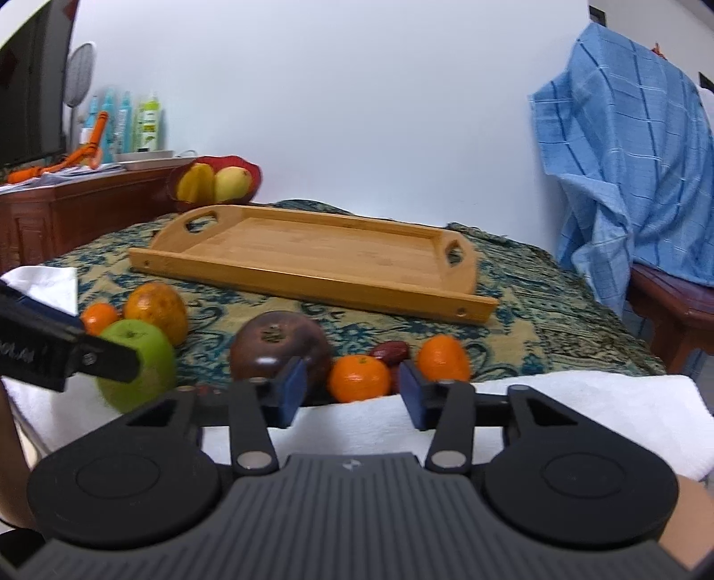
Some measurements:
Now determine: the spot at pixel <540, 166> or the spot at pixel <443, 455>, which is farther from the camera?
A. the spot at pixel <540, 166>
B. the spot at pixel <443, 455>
A
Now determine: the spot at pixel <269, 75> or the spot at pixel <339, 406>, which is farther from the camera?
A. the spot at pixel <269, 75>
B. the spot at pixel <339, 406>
A
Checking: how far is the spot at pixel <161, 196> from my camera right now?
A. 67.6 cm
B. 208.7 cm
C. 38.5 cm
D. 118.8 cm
A
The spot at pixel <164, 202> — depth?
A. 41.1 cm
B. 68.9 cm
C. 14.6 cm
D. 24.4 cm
B
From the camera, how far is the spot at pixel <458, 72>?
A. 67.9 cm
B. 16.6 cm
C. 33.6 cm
A
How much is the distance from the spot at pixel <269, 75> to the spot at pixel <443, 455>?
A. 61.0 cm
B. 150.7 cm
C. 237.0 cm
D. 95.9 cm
D
